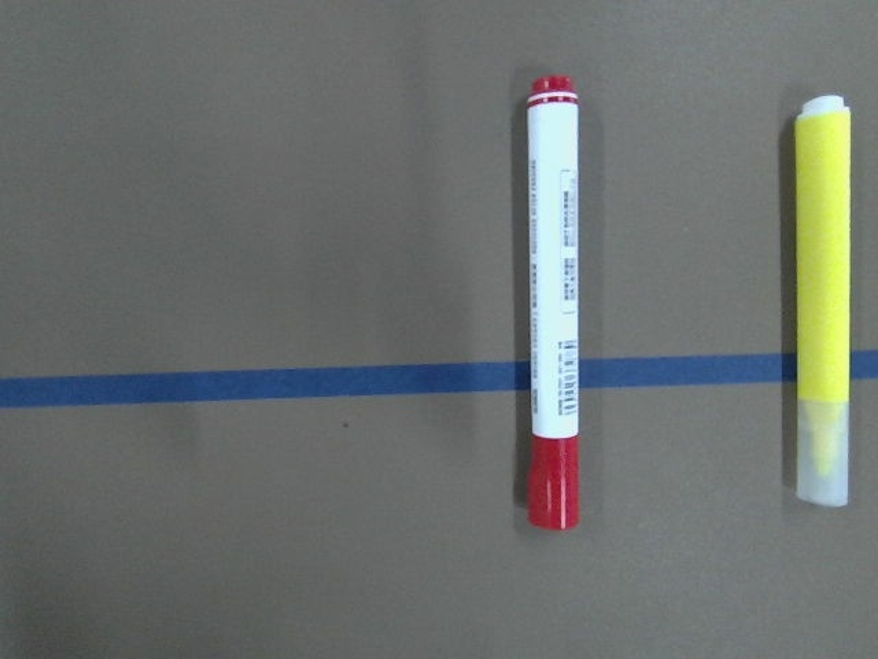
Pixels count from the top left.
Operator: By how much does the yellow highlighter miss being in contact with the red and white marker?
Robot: about 7.4 cm
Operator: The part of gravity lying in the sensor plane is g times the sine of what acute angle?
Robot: about 6 deg
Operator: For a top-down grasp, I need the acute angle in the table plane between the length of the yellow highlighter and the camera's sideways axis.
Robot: about 86 deg
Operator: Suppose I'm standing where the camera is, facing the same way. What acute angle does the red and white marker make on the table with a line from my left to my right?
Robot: about 89 deg
